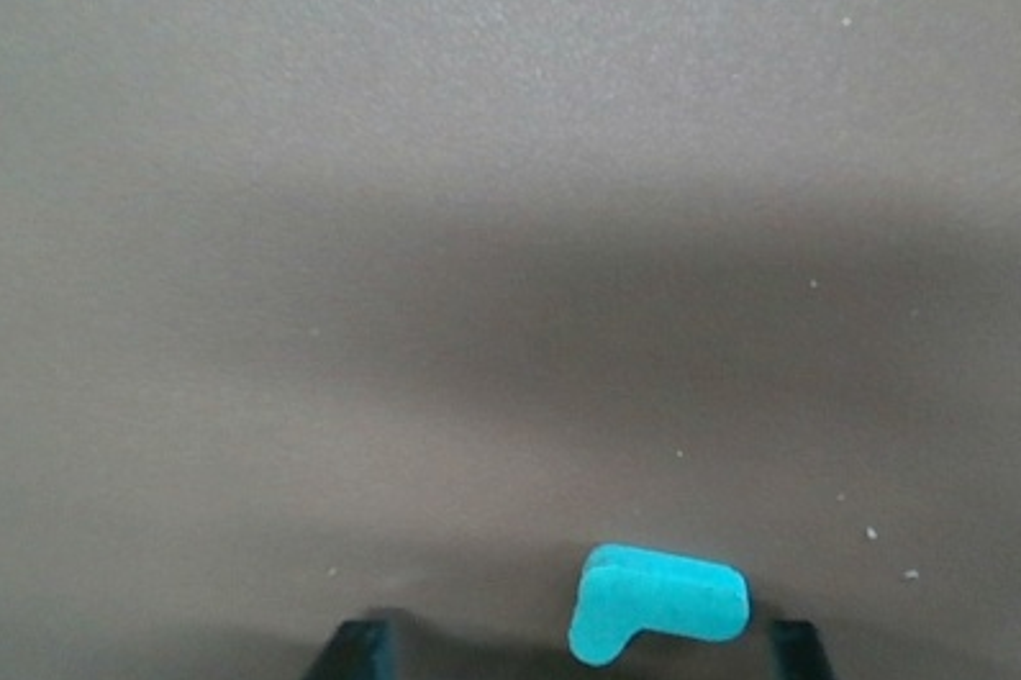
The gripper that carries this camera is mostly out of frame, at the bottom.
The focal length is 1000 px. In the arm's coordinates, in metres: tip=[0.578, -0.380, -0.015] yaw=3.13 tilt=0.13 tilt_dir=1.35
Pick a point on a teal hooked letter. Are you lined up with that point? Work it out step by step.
Teal hooked letter: pixel (658, 601)
Spot straight below the gripper: (576, 666)
Error right in the image ≈ 0.014 m
Error up in the image ≈ 0.018 m
Image right, in the arm's axes = (cos(yaw), sin(yaw)) = (cos(3.13), sin(3.13)) = (-1.000, 0.012)
Image up, in the arm's axes = (-sin(yaw), cos(yaw)) = (-0.012, -1.000)
Move = error right · image right + error up · image up = 0.014 · (-1.000, 0.012) + 0.018 · (-0.012, -1.000) = (-0.014, -0.018) m
Goal = tip + move = (0.578, -0.380) + (-0.014, -0.018) = (0.564, -0.398) m
Distance to move = √((-0.014)² + (-0.018)²) = 0.023 m
Lined up (within 0.02 m)? 0.023 ≥ 0.02, so no
